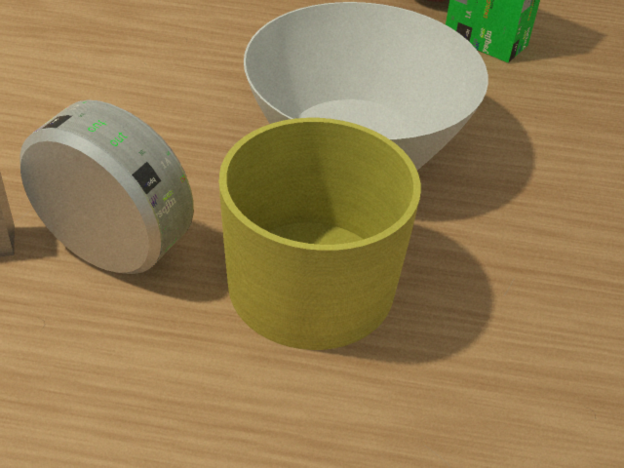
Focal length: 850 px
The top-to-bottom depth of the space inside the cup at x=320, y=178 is 7 centimeters.
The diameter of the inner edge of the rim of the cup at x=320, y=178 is 9 centimeters.
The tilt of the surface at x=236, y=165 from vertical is 2 deg.
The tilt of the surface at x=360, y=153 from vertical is 2 deg.
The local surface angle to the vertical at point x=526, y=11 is 1 deg.
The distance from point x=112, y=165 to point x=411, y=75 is 23 centimeters.
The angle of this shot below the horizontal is 44 deg.
